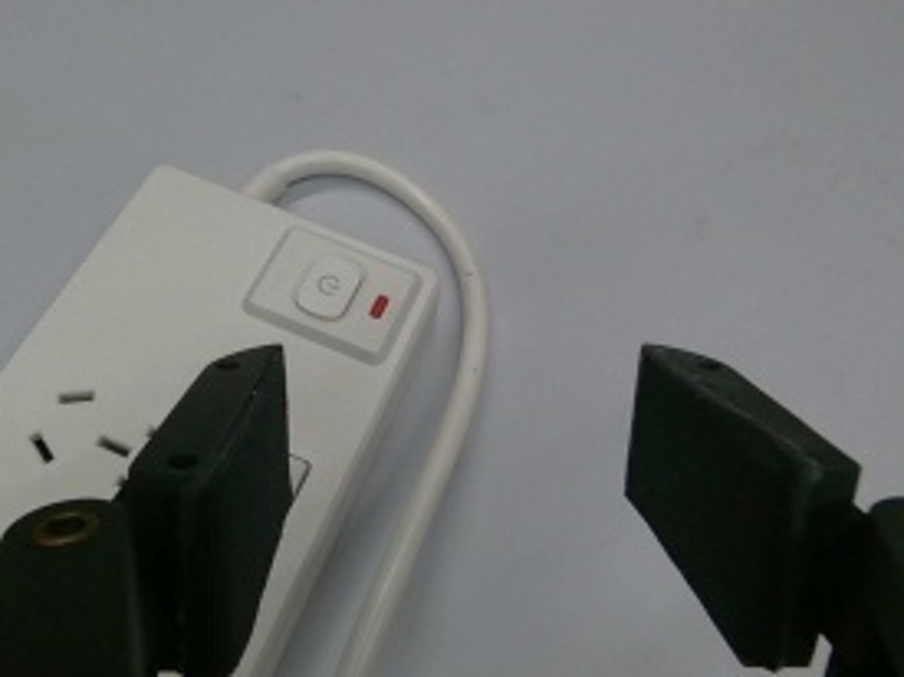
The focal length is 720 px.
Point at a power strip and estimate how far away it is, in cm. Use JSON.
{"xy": [212, 277], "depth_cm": 18.1}
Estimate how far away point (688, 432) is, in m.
0.093
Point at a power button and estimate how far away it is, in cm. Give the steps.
Pixel: (330, 284)
Edge pixels: (305, 274), (352, 297)
Size in pixels = √((352 − 305)² + (297 − 274)²) = 52 px
Actual size ≈ 1.4 cm
Depth = focal length × actual size ÷ size in pixels = 720 × 1.4 ÷ 52 = 19.4 cm
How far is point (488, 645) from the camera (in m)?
0.173
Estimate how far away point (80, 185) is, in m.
0.220
